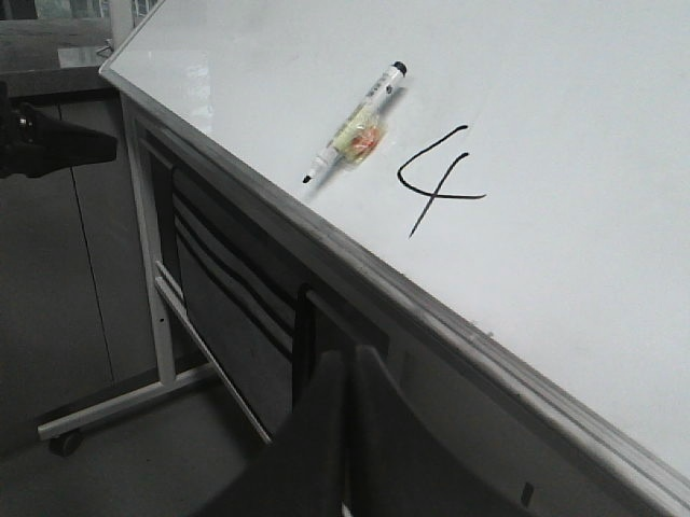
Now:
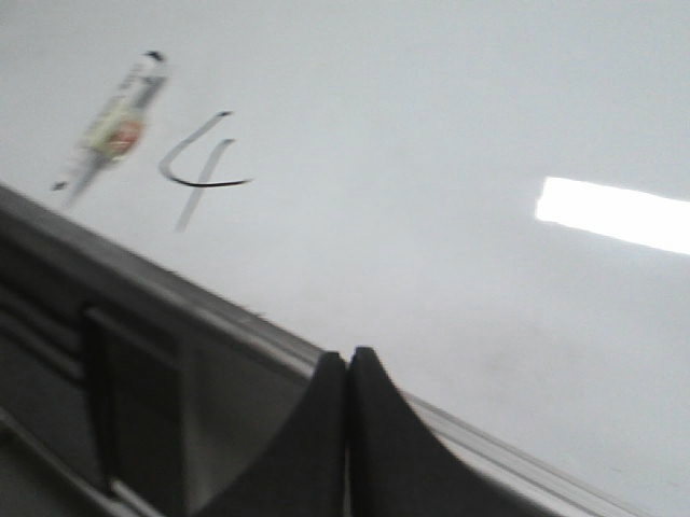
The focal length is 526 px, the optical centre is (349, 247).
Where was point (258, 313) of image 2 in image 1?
[488, 333]
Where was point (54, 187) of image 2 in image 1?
[300, 180]
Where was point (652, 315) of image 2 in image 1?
out of view
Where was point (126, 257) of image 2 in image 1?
[359, 255]
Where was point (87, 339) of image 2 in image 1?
[301, 318]
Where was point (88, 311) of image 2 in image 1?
[307, 294]
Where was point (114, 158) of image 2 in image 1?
[355, 160]
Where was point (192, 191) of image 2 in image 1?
[426, 200]
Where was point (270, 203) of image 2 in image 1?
[508, 220]
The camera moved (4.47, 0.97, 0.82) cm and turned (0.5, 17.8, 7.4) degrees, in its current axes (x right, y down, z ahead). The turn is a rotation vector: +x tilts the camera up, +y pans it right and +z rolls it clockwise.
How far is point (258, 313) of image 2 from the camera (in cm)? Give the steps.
Same point in image 1: (488, 333)
Lens distortion: small
Without the rotation = (488, 333) rotated by (-0.5, -17.8, -7.4) degrees = (332, 327)
Shift in x = 332 − 258 = 74 px
Pixels from centre = 332 − 349 = -17 px
Depth = (focal length × move right − pixels from centre × move ahead) / shift = (526 × 4.47 − (-17) × 0.82) / 74 = (2351.22 − (-13.94)) / 74 = 2365.16 / 74 = 32.0 cm
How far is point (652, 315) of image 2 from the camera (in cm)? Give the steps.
Same point in image 1: out of view, so can't triangulate
Depth ≈ 25.8 cm
